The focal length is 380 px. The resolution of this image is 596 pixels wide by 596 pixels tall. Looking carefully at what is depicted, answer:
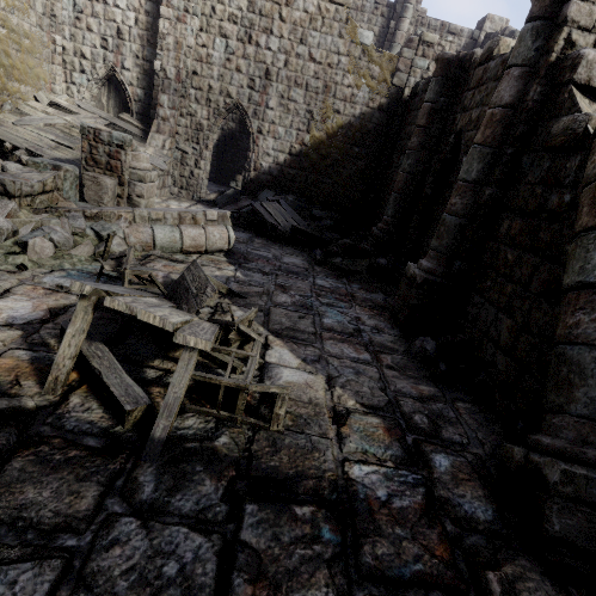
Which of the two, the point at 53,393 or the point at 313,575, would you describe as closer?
the point at 313,575

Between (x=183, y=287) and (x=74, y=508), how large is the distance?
4.27m

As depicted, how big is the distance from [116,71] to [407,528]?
59.2ft

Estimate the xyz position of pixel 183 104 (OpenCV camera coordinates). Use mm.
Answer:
(-4501, -7478, 15378)

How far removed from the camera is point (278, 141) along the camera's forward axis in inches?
636

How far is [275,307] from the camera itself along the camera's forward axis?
24.3 ft

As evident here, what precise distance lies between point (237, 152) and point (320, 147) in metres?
10.6

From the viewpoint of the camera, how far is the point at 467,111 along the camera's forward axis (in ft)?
30.8

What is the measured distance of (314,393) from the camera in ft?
16.0

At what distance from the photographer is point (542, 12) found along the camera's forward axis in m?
6.38

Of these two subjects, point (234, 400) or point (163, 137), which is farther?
point (163, 137)

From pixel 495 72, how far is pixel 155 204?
34.9 ft

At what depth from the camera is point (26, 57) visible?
13.6 m

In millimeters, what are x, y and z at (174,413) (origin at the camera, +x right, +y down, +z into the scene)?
(-1135, 1073, 3413)

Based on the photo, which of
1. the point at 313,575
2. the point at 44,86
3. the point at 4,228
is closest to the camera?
the point at 313,575

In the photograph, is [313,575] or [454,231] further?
[454,231]

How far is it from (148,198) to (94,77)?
7374 mm

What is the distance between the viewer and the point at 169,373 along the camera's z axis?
449 cm

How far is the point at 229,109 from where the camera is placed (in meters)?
15.9

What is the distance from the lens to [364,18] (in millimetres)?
22857

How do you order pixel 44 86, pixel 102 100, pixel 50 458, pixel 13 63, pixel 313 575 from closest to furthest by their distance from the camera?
pixel 313 575 < pixel 50 458 < pixel 13 63 < pixel 44 86 < pixel 102 100

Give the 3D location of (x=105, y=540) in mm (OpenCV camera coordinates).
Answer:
(-1327, 1675, 2482)

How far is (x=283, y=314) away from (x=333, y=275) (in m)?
3.92
